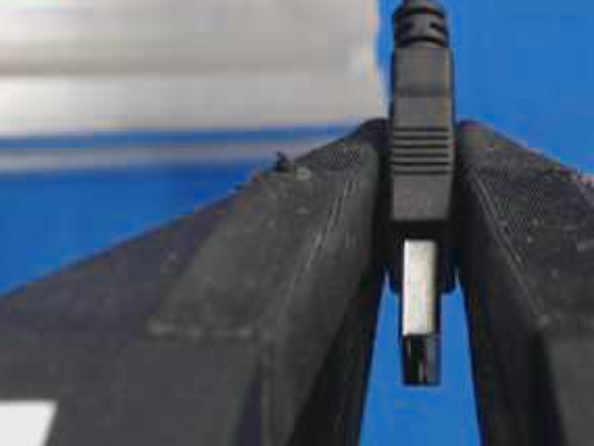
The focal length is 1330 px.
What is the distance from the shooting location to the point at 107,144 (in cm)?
26.2

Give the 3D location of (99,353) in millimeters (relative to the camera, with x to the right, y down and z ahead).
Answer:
(-11, 7, 77)

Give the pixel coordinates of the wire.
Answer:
(422, 146)

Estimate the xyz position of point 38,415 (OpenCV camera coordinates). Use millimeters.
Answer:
(-14, 10, 72)

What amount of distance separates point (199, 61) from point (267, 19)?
16 mm

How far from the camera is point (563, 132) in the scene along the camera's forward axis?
292 millimetres

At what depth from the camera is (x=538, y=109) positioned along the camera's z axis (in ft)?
0.96

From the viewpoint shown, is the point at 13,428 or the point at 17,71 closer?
the point at 13,428

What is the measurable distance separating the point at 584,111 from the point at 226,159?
3.24 inches

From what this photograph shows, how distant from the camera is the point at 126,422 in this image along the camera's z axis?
0.07 metres

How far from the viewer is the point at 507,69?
29.6 centimetres

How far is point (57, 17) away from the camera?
10.29 inches

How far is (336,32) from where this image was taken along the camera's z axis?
0.875 ft

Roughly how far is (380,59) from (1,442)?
0.755ft

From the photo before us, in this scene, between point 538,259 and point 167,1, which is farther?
point 167,1

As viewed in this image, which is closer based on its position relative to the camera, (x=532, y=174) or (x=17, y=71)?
(x=532, y=174)

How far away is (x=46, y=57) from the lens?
260 mm
